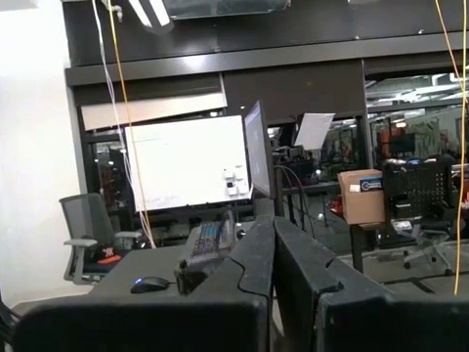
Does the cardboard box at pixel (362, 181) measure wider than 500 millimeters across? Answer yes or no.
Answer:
no
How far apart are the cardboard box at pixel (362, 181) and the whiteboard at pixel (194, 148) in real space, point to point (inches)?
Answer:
~66.2 inches
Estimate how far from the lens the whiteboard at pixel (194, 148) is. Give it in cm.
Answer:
~320.8 centimeters
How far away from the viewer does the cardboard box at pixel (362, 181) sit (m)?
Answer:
~2.239 meters
